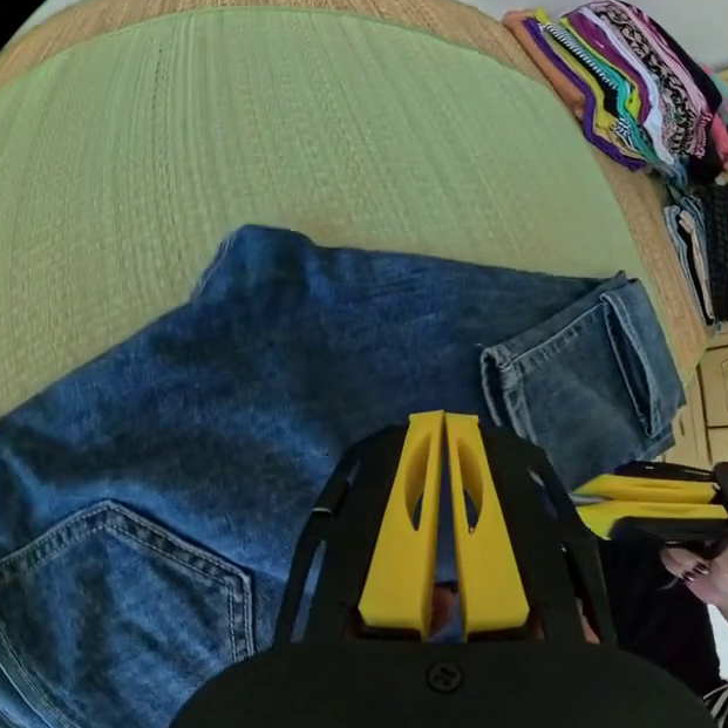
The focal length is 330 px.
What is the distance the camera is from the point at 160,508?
0.703ft

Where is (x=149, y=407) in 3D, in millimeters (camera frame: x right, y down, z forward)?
(-166, 25, 230)

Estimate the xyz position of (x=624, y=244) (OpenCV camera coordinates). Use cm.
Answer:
(65.2, -35.7, 67.4)

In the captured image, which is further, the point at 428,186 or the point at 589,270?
the point at 589,270

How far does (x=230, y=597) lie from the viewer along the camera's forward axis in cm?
21.5

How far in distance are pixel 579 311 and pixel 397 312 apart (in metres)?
0.309

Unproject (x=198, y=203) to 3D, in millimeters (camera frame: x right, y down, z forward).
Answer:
(-177, -170, 315)

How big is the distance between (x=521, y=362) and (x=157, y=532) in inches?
15.94

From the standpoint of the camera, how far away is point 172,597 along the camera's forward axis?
0.649 ft

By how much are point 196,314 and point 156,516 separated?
0.157m

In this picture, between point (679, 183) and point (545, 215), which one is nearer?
point (545, 215)

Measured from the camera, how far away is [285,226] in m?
0.344

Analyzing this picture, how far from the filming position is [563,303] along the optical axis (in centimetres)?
45.0

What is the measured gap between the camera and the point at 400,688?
0.121 ft

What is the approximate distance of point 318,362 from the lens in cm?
30.4

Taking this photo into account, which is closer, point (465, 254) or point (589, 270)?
point (465, 254)

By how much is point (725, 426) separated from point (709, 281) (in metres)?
1.218

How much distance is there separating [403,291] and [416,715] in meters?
0.348

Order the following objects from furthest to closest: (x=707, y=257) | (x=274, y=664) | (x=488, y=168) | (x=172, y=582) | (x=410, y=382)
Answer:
(x=707, y=257) > (x=488, y=168) > (x=410, y=382) > (x=172, y=582) > (x=274, y=664)

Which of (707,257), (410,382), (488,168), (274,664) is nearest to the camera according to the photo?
(274,664)

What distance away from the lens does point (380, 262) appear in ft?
1.143

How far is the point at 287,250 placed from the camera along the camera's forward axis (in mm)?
296

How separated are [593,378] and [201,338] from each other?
50.6 cm
